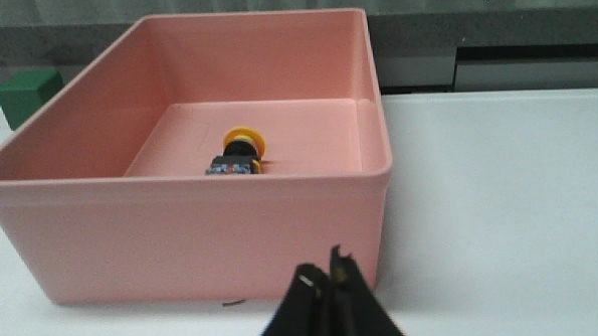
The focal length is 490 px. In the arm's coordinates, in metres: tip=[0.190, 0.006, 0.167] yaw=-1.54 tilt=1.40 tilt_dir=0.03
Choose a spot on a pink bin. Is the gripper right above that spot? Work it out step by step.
Pink bin: pixel (115, 215)
Where the gripper would land: below the picture
Error right in the picture ≈ -0.126 m
Error up in the picture ≈ 0.147 m
Picture right, in the arm's axes = (cos(yaw), sin(yaw)) = (cos(-1.54), sin(-1.54)) = (0.031, -1.000)
Picture up, in the arm's axes = (-sin(yaw), cos(yaw)) = (1.000, 0.031)
Move = error right × picture right + error up × picture up = -0.126 × (0.031, -1.000) + 0.147 × (1.000, 0.031) = (0.143, 0.131) m
Target = tip + move = (0.190, 0.006) + (0.143, 0.131) = (0.333, 0.137) m
Length of the move = √(0.143² + 0.131²) = 0.194 m
Lined up (within 0.02 m)? 0.194 ≥ 0.02, so no
